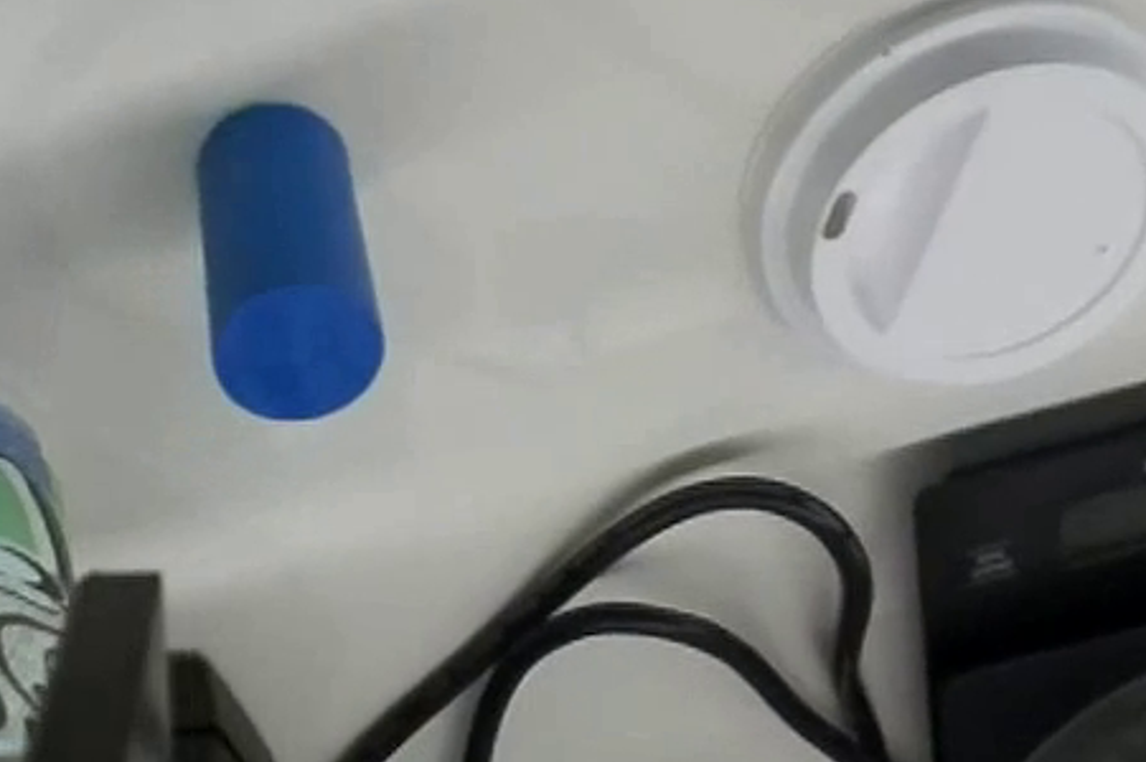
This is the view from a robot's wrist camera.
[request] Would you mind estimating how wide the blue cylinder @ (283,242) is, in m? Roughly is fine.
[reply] approximately 0.03 m
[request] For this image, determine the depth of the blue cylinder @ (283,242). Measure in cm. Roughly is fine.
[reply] approximately 32 cm
